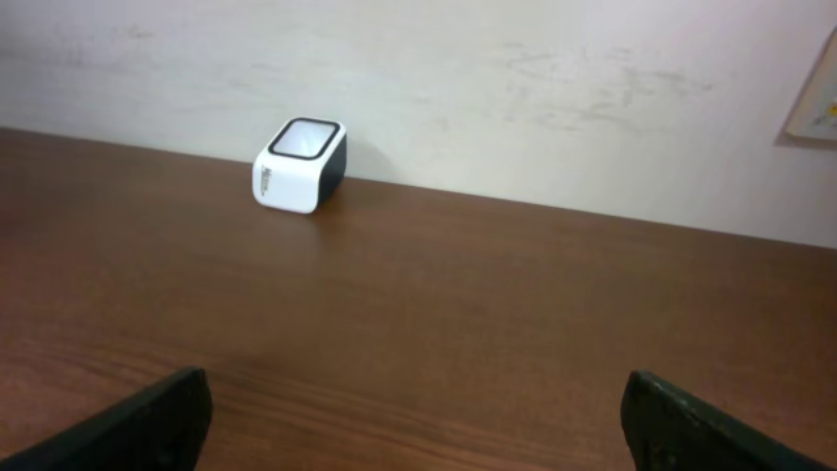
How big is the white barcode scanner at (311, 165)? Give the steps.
True size ≈ 12.1 cm
Opposite edges: (257, 157), (345, 171)
Size in pixels = √((345 - 257)² + (171 - 157)²) = 89 px
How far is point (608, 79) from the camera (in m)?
0.529
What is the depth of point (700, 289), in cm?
45.9
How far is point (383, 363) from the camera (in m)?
0.332
